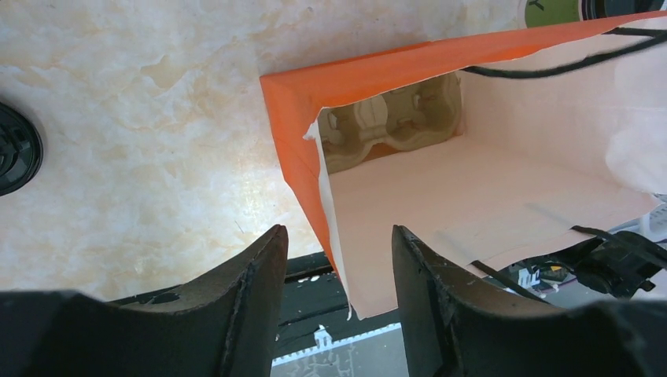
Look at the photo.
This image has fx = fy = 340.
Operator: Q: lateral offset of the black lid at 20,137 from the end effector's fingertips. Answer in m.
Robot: left by 0.296
